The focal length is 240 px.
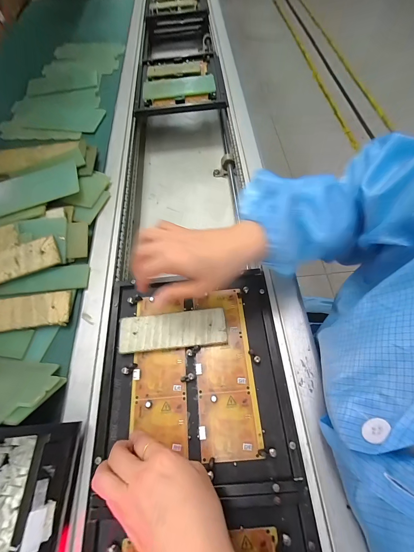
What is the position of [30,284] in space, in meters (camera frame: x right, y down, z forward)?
(-0.271, 0.013, 0.373)

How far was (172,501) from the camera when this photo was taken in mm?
197

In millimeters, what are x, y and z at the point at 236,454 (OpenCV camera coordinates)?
(34, 208, 282)

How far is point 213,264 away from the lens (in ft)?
0.834

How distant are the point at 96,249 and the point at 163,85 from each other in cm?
50.9

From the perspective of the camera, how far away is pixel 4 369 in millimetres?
309

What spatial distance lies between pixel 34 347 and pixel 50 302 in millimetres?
65

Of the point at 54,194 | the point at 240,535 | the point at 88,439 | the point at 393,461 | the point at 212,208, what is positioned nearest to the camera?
the point at 393,461

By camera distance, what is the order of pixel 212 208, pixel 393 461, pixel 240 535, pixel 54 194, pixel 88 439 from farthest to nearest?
pixel 212 208, pixel 54 194, pixel 88 439, pixel 240 535, pixel 393 461

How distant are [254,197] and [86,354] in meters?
0.306

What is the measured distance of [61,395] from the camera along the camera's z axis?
0.312 m

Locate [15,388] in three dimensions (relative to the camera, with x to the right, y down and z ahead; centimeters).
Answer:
(-22.4, 13.2, 28.3)

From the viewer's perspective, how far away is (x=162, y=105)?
0.603 metres

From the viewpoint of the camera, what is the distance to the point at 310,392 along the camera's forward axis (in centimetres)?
30.0

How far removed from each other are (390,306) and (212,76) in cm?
69.6

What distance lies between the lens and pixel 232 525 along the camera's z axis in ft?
0.832

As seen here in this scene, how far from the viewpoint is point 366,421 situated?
18.9 cm

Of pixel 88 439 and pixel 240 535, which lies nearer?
pixel 240 535

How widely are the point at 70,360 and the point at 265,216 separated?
0.320 metres

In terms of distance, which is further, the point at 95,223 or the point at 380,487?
the point at 95,223

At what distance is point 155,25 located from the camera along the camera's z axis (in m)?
0.887

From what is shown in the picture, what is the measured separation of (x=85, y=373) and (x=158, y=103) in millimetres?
630

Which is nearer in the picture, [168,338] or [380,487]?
[380,487]
